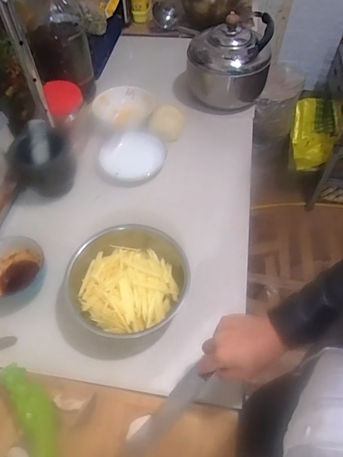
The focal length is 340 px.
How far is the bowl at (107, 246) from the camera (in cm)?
70.0
